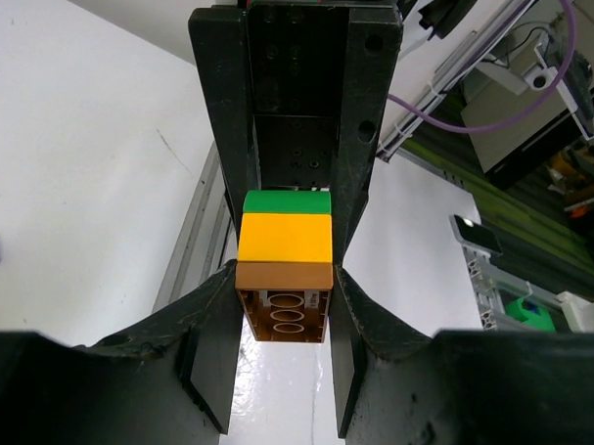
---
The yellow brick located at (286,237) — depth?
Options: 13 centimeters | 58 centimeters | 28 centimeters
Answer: 13 centimeters
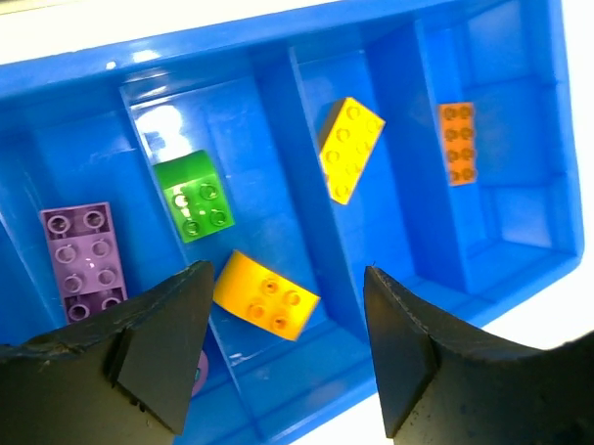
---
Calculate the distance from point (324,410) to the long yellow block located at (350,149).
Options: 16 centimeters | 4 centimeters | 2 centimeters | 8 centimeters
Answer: 16 centimeters
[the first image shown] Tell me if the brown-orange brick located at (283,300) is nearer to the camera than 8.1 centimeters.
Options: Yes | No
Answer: No
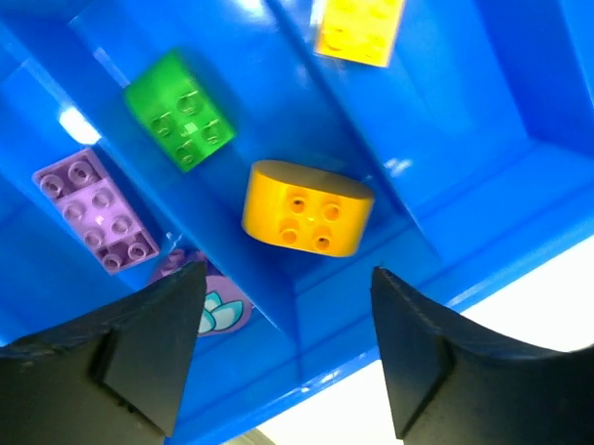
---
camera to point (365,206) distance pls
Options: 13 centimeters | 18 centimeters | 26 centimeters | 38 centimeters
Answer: 18 centimeters
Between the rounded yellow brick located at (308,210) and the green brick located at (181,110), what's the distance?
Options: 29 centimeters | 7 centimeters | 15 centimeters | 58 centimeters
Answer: 7 centimeters
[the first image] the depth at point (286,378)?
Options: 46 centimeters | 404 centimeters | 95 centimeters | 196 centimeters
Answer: 46 centimeters
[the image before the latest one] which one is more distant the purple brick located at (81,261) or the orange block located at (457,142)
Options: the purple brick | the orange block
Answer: the orange block
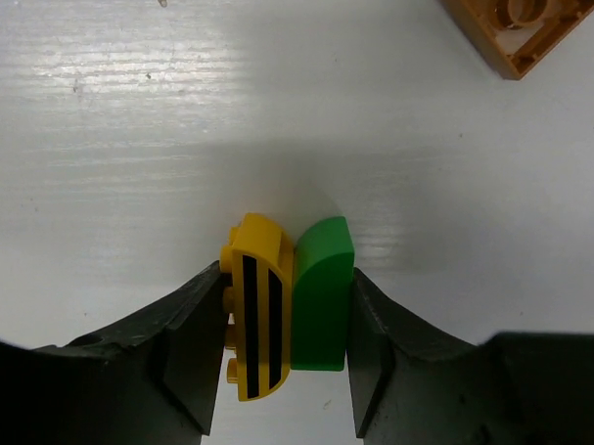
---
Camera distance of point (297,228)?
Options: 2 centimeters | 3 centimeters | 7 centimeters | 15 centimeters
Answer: 15 centimeters
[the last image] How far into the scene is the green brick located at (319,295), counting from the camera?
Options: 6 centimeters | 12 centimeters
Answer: 12 centimeters
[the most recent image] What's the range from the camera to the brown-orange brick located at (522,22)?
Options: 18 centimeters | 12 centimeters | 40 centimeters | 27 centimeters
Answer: 12 centimeters
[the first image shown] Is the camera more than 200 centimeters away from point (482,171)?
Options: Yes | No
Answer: Yes
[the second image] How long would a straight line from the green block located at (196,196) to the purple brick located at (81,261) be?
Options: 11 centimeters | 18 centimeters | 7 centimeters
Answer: 7 centimeters
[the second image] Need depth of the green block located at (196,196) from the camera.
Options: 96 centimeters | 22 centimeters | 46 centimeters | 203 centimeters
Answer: 22 centimeters
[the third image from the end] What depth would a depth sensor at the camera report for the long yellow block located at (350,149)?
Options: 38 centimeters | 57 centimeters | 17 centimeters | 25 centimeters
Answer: 25 centimeters
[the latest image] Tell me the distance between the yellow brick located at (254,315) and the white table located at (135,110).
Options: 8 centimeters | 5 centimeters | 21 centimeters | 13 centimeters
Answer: 8 centimeters
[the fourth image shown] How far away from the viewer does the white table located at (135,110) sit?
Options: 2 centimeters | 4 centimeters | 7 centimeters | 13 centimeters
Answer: 13 centimeters
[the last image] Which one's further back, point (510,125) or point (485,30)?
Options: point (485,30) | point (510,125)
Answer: point (510,125)
